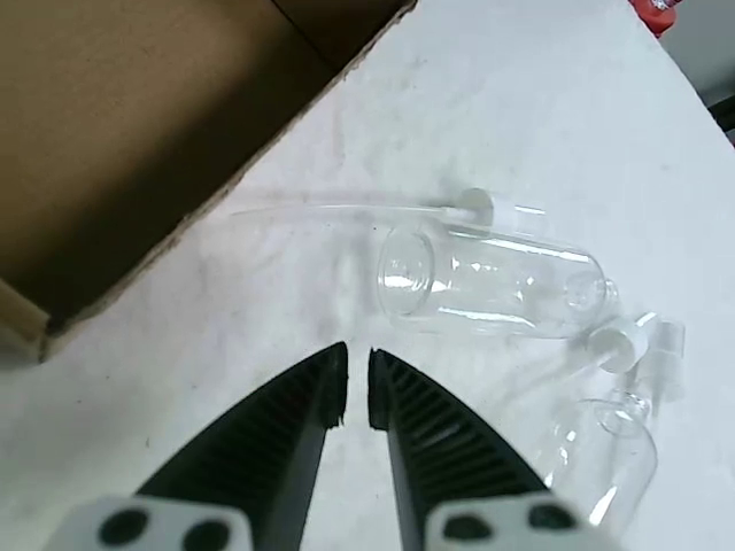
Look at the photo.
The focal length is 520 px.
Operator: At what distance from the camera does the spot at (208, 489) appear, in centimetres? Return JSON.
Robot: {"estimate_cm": 8.4}
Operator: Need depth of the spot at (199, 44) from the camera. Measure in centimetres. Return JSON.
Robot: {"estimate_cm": 17.8}
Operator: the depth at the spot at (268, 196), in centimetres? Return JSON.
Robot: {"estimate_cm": 18.3}
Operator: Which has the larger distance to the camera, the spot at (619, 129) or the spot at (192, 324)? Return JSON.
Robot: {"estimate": "spot at (619, 129)"}
